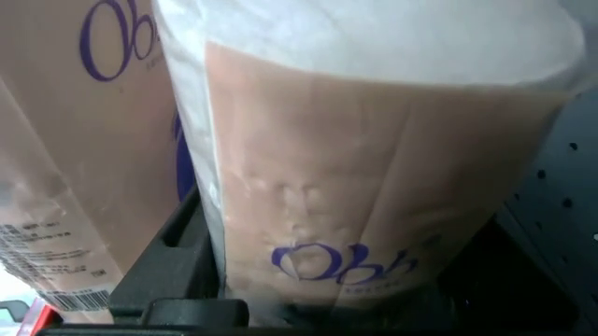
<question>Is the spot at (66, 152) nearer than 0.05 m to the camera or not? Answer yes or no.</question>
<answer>No.</answer>
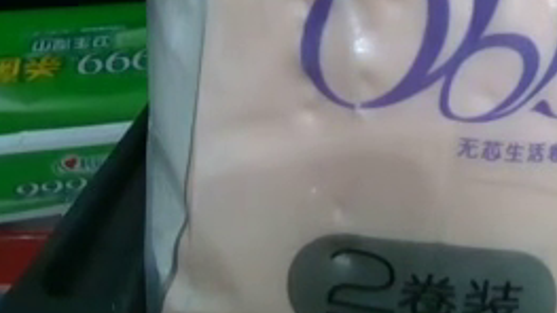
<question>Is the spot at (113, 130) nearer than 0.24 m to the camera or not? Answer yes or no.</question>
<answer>No.</answer>
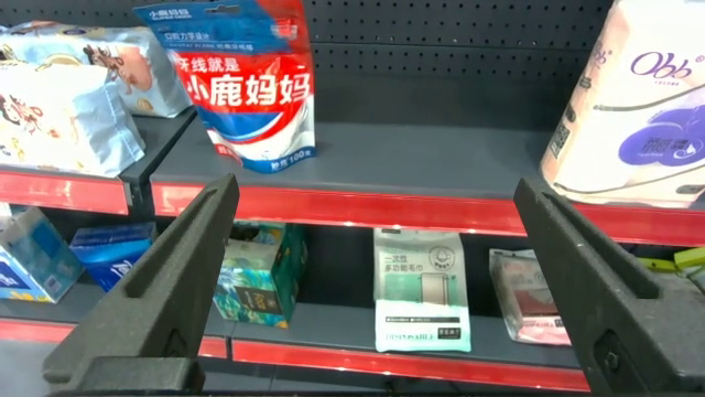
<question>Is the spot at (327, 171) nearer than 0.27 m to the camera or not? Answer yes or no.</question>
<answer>No.</answer>
